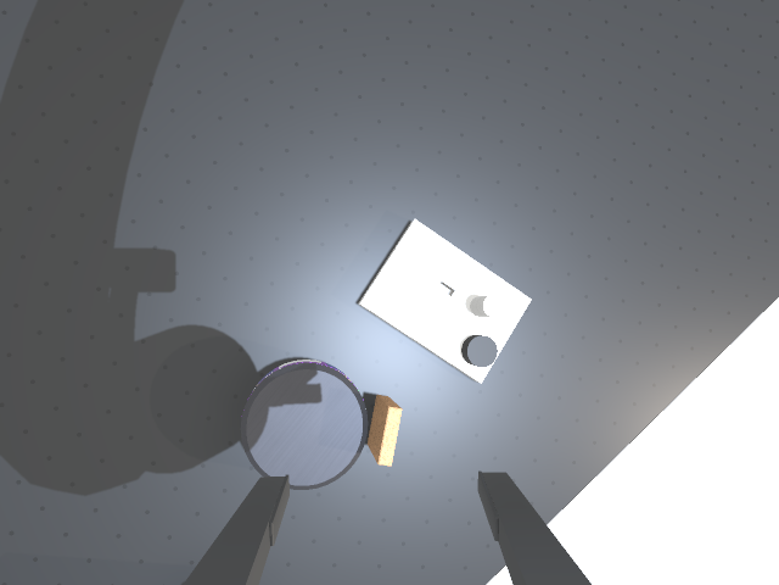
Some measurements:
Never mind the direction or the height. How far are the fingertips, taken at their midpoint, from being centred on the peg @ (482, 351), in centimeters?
about 11 cm
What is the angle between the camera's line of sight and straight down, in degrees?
about 10 deg
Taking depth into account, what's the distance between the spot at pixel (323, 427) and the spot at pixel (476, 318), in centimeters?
about 14 cm
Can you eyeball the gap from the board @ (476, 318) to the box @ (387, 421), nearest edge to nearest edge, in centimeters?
about 5 cm
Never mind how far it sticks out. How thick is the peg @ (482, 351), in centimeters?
about 2 cm
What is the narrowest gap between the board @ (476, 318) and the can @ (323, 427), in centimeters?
about 5 cm
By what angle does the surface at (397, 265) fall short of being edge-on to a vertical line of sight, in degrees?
about 90 deg
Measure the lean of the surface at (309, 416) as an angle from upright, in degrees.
about 90 deg
